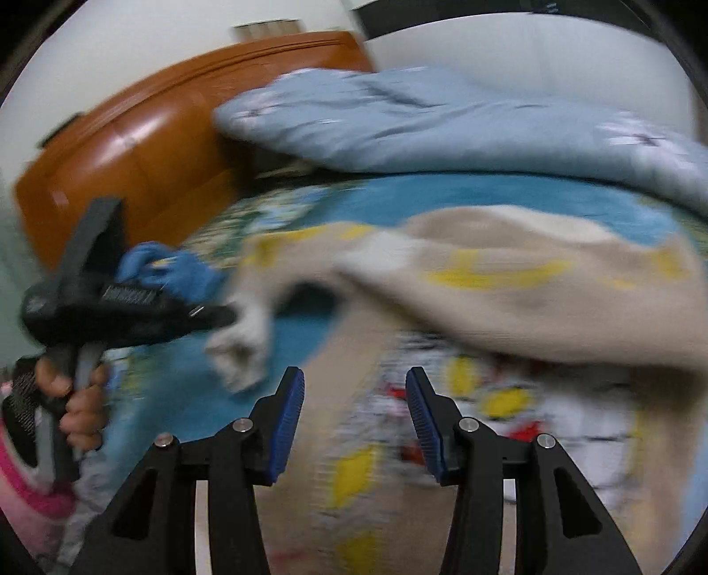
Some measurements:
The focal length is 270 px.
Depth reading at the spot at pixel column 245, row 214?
64.6 centimetres

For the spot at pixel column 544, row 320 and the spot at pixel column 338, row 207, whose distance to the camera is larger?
the spot at pixel column 338, row 207

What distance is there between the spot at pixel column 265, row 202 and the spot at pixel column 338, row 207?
30.3 centimetres

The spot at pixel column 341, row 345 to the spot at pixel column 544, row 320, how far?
15.6 centimetres

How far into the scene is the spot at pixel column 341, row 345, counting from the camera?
22.2 centimetres

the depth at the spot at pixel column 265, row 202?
65.9 centimetres

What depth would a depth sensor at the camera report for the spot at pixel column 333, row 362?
21.3 centimetres

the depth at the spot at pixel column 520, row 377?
14.4 centimetres

